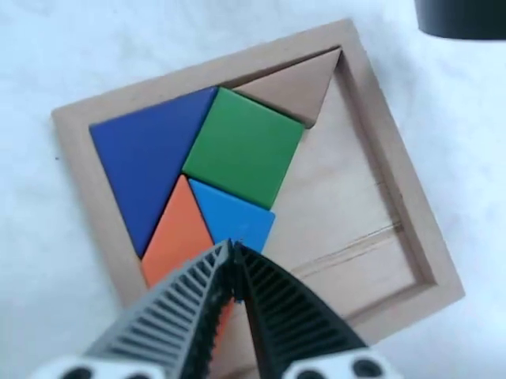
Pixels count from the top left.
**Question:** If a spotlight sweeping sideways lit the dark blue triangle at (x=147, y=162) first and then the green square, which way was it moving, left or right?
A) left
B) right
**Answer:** B

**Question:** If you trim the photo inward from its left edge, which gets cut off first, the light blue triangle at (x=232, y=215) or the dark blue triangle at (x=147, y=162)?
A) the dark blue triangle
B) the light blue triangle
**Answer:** A

